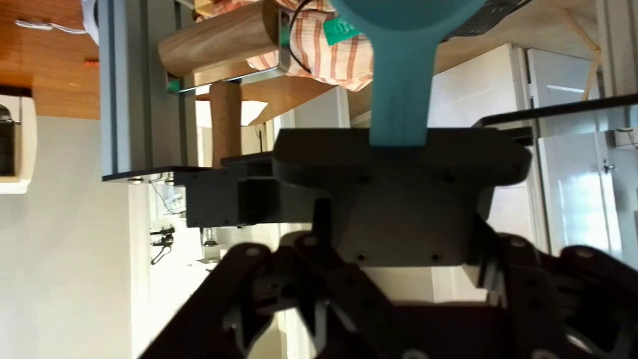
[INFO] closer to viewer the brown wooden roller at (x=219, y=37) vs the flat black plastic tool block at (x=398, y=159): the flat black plastic tool block
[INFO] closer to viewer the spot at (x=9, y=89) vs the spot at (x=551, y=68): the spot at (x=9, y=89)
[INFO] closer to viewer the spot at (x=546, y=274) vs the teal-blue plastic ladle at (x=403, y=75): the spot at (x=546, y=274)
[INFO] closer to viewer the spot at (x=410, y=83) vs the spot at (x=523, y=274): the spot at (x=523, y=274)
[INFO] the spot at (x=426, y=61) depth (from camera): 5 in
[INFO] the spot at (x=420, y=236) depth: 5 in
